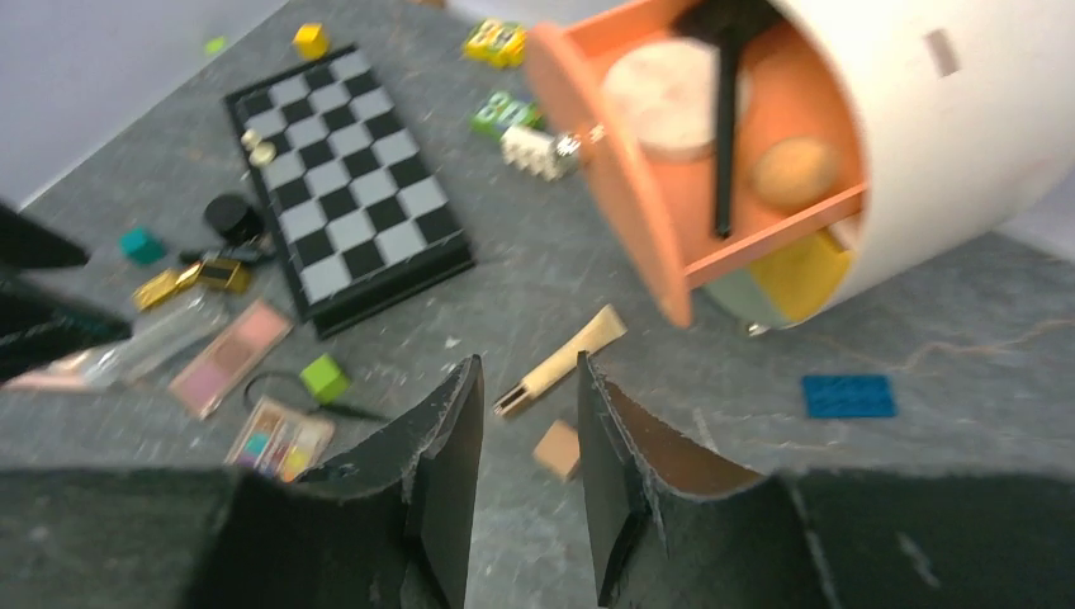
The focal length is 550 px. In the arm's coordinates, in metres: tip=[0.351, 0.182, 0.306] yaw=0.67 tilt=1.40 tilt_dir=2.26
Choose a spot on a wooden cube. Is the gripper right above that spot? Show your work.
Wooden cube: pixel (558, 447)
Spot straight below the gripper: (559, 523)
Error right in the picture ≈ 0.001 m
Error up in the picture ≈ 0.048 m
Picture right, in the arm's axes = (cos(yaw), sin(yaw)) = (cos(0.67), sin(0.67)) = (0.784, 0.621)
Picture up, in the arm's axes = (-sin(yaw), cos(yaw)) = (-0.621, 0.784)
Move = error right × picture right + error up × picture up = 0.001 × (0.784, 0.621) + 0.048 × (-0.621, 0.784) = (-0.029, 0.038) m
Goal = tip + move = (0.351, 0.182) + (-0.029, 0.038) = (0.322, 0.220) m
Distance to move = √((-0.029)² + 0.038²) = 0.048 m
Lined up (within 0.02 m)? 0.048 ≥ 0.02, so no
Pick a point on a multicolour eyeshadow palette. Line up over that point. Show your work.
Multicolour eyeshadow palette: pixel (282, 443)
Spot straight below the gripper: (559, 523)
Error right in the picture ≈ -0.223 m
Error up in the picture ≈ 0.060 m
Picture right, in the arm's axes = (cos(yaw), sin(yaw)) = (cos(0.67), sin(0.67)) = (0.784, 0.621)
Picture up, in the arm's axes = (-sin(yaw), cos(yaw)) = (-0.621, 0.784)
Move = error right × picture right + error up × picture up = -0.223 × (0.784, 0.621) + 0.060 × (-0.621, 0.784) = (-0.212, -0.091) m
Goal = tip + move = (0.351, 0.182) + (-0.212, -0.091) = (0.139, 0.091) m
Distance to move = √((-0.212)² + (-0.091)²) = 0.231 m
Already lined up (within 0.02 m)? 0.231 ≥ 0.02, so no
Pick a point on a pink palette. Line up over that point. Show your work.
Pink palette: pixel (247, 339)
Spot straight below the gripper: (559, 523)
Error right in the picture ≈ -0.275 m
Error up in the picture ≈ 0.154 m
Picture right, in the arm's axes = (cos(yaw), sin(yaw)) = (cos(0.67), sin(0.67)) = (0.784, 0.621)
Picture up, in the arm's axes = (-sin(yaw), cos(yaw)) = (-0.621, 0.784)
Move = error right × picture right + error up × picture up = -0.275 × (0.784, 0.621) + 0.154 × (-0.621, 0.784) = (-0.311, -0.050) m
Goal = tip + move = (0.351, 0.182) + (-0.311, -0.050) = (0.040, 0.132) m
Distance to move = √((-0.311)² + (-0.050)²) = 0.315 m
Already lined up (within 0.02 m)? 0.315 ≥ 0.02, so no
